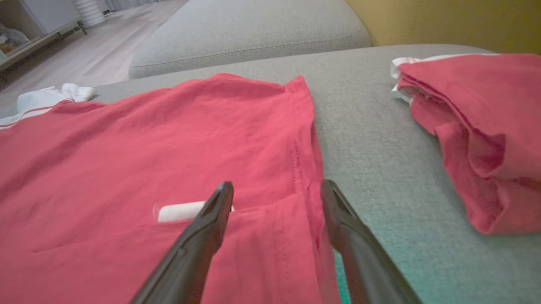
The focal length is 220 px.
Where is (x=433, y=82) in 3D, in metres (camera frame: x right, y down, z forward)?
(0.106, -0.045, 0.140)

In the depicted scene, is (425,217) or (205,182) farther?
(205,182)

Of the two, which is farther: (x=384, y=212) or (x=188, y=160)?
(x=188, y=160)

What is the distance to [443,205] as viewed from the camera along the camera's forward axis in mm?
117

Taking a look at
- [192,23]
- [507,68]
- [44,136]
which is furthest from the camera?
[192,23]

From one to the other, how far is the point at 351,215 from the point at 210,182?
9.4cm

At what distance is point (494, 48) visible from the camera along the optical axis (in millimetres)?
376

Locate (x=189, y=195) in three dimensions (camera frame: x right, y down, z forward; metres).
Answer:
(-0.052, 0.028, 0.138)

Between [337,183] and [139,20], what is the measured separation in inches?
118.05

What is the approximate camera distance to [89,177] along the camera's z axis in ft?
0.524

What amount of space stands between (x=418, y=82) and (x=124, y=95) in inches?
11.88

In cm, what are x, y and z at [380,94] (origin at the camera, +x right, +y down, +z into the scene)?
(9.9, -5.2, 19.9)

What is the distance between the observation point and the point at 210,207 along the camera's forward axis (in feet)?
0.291

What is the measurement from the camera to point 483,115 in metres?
0.105

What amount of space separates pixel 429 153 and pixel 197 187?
0.157 m

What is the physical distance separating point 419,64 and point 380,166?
9.8 centimetres

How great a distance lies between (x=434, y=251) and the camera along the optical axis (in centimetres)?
10.1

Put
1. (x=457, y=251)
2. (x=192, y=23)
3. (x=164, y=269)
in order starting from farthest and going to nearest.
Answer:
(x=192, y=23) > (x=457, y=251) > (x=164, y=269)

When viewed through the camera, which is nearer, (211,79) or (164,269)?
(164,269)

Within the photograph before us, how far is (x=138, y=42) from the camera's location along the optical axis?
1798 millimetres

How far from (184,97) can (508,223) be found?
235 mm

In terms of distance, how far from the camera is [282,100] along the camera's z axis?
19.8 cm

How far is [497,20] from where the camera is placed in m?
0.346
